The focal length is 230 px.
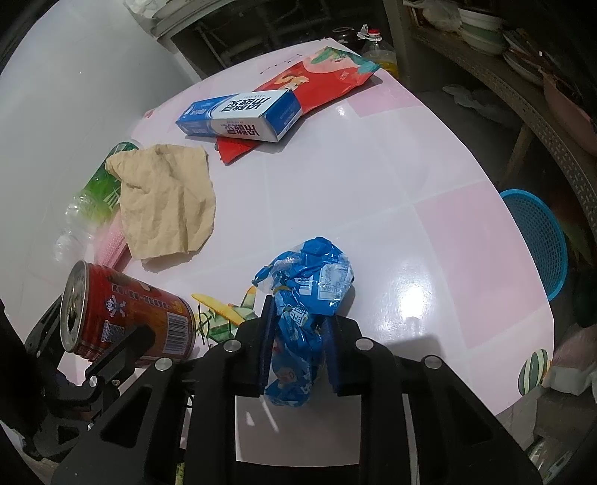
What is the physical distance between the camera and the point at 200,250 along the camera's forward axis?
0.187 meters

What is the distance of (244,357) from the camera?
0.238 ft

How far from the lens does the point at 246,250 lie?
168 mm

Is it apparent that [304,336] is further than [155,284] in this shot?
No

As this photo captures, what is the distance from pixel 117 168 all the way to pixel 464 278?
0.326 metres

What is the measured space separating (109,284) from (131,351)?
0.039m

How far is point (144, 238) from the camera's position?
181mm

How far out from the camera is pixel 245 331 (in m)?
0.088

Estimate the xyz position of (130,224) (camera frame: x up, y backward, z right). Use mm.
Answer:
(22, -187, -166)

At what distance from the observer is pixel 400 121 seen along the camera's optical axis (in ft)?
0.552

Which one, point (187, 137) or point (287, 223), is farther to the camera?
point (187, 137)

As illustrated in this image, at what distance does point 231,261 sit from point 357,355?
123mm

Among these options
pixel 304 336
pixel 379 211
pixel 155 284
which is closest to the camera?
pixel 304 336

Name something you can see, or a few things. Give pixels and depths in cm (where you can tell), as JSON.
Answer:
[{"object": "blue mesh basket", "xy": [537, 239]}, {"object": "blue toothpaste box", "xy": [243, 112], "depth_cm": 18.6}, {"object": "crumpled brown paper bag", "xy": [168, 202], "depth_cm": 18.4}, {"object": "red snack packet", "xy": [317, 82], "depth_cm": 22.6}, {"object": "crumpled blue plastic wrapper", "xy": [310, 291], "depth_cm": 10.0}]

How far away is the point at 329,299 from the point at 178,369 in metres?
0.068

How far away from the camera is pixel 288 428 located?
0.106 metres

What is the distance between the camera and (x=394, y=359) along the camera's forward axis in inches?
2.70

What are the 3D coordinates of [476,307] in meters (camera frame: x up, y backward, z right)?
(-0.035, -0.097, 0.103)
